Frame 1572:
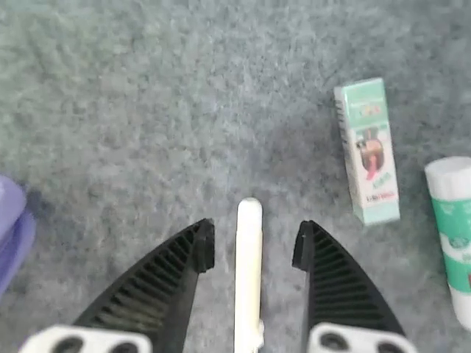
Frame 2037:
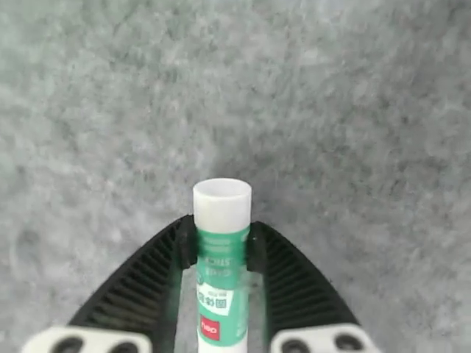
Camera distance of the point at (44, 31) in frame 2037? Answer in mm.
Approximately 113mm.
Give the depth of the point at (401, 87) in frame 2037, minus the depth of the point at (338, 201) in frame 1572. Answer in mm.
-35mm.
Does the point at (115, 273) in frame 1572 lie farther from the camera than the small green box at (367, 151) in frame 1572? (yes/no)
Yes.
